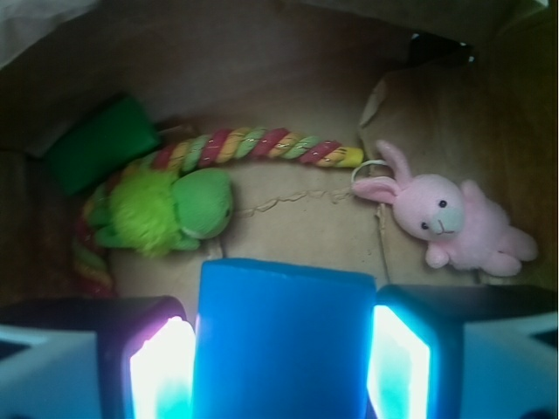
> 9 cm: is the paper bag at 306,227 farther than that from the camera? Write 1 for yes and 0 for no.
1
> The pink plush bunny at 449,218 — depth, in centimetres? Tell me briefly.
15.1 cm or so.
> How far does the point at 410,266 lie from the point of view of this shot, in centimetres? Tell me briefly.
I'd estimate 18.3 cm.
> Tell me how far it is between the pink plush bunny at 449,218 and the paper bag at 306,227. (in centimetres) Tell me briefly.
Best guess: 8.2 cm.
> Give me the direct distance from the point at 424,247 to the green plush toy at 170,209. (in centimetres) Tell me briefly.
About 15.7 cm.
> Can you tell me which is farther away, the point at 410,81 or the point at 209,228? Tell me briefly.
That would be the point at 410,81.
